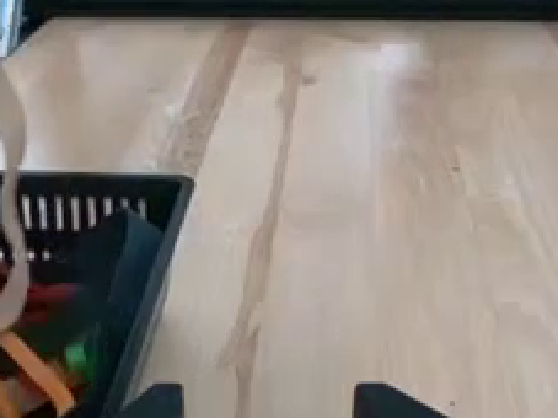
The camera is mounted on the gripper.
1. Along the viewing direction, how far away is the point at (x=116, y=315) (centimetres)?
I'd estimate 24.7 cm.
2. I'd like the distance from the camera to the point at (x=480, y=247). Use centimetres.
Maybe 37.5 cm.
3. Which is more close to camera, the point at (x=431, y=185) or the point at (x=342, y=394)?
That would be the point at (x=342, y=394).
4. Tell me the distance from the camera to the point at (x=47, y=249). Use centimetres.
Depth: 31.0 cm.
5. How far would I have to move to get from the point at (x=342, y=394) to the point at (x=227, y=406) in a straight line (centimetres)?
About 4.2 cm.
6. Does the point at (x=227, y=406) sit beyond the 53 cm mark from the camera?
no
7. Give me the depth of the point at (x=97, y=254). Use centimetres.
The point at (x=97, y=254) sits about 26.6 cm away.
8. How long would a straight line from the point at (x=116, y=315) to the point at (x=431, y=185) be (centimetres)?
I'd say 22.7 cm.
